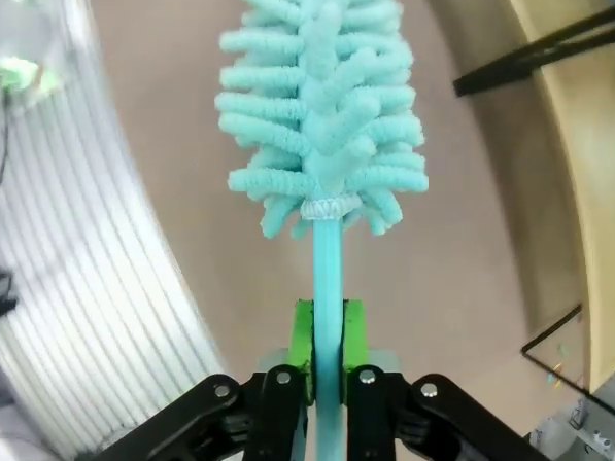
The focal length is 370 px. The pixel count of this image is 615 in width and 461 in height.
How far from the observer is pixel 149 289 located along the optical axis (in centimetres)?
55.2

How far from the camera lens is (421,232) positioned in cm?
44.8

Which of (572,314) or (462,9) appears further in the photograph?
(572,314)

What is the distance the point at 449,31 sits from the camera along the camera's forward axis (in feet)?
1.38

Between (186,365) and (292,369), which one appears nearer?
(292,369)

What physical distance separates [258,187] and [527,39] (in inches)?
12.52

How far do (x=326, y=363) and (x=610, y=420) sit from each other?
70.40 inches

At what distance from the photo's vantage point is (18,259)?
511 mm

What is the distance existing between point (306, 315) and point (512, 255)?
44.9cm

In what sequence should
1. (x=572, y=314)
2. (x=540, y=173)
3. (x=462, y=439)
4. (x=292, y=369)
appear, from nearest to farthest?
(x=462, y=439)
(x=292, y=369)
(x=540, y=173)
(x=572, y=314)

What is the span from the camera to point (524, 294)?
483mm

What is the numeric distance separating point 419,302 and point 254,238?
0.734ft

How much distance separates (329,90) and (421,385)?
86 mm

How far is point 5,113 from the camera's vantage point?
1.531ft

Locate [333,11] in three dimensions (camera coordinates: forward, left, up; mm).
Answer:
(101, -8, 67)

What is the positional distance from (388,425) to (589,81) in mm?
397

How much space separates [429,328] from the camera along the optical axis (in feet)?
1.53

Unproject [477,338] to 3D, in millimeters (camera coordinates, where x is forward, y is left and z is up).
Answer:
(480, -243, -154)

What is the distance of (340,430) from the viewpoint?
11.9 cm

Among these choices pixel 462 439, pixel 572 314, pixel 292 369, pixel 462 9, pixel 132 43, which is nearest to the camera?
pixel 462 439

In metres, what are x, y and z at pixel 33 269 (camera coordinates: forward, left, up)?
(0.518, 0.473, -0.066)

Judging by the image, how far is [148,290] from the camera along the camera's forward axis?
0.55 meters

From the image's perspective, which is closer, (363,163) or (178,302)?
(363,163)
